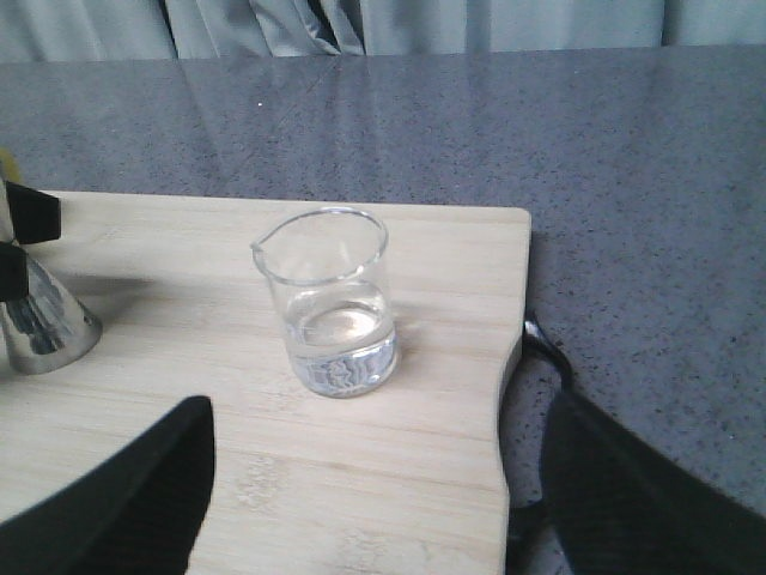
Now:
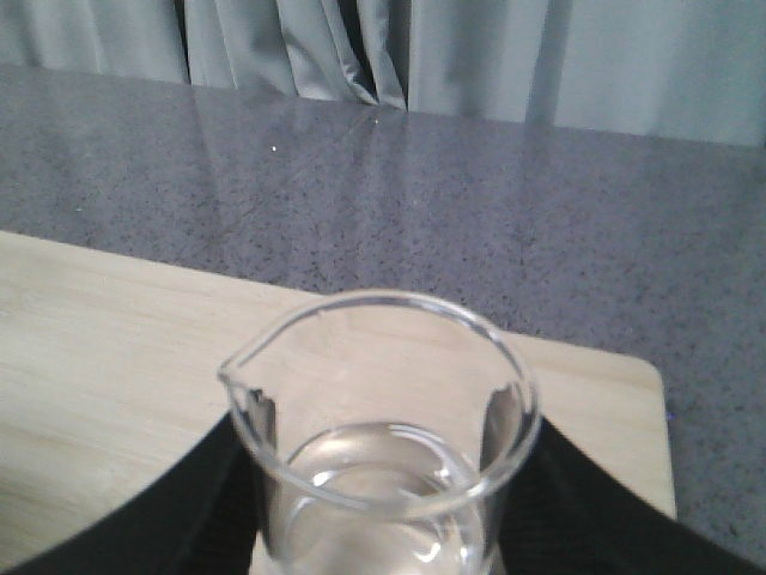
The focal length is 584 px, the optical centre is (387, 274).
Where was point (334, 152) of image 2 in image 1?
[308, 100]
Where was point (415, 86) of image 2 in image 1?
[369, 34]
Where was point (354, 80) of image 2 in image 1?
[317, 36]
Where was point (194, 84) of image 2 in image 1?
[181, 58]
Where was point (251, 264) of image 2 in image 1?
[259, 191]
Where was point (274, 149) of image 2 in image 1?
[260, 104]
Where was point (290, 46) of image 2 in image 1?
[259, 13]
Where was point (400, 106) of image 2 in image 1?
[358, 52]
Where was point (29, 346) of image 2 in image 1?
[128, 255]
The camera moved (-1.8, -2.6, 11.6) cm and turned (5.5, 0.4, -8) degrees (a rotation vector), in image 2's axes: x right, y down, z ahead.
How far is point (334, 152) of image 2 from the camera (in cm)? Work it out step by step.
Match in image 1: (308, 100)
Lens distortion: small
Corrected for the turn = (308, 100) rotated by (-5.5, -0.4, 8) degrees = (326, 150)
Disparity in x = 326 - 334 = -8 px, too small to triangulate
Estimated depth ≈ 44.2 cm
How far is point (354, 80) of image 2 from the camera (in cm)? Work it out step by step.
Match in image 1: (317, 36)
Lens distortion: small
Corrected for the turn = (317, 36) rotated by (-5.5, -0.4, 8) degrees = (344, 91)
Disparity in y = 91 - 80 = 11 px
Pixels from centre = 91 - 274 = -183 px
Depth = (focal length * move down - pixels from centre * move ahead) / disparity = (584 * (-2.6) - (-183) * 11.6) / 11 = (-1518.4 - (-2122.8)) / 11 = 604.4 / 11 = 54.9 cm
